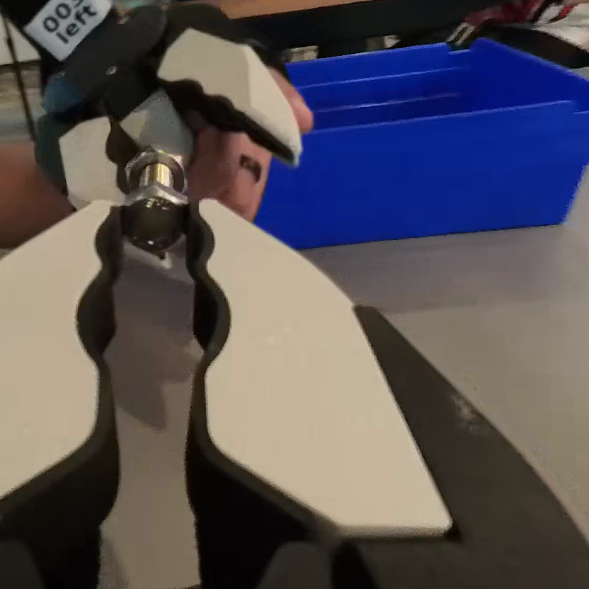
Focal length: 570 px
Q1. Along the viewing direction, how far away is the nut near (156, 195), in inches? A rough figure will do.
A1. 5in

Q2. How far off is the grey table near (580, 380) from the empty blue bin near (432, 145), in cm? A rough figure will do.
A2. 18cm

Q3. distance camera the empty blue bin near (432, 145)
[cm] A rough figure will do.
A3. 43cm

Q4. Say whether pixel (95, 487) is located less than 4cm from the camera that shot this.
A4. no

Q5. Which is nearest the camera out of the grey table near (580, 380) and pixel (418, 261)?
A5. the grey table near (580, 380)

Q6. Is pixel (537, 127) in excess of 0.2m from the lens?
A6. yes

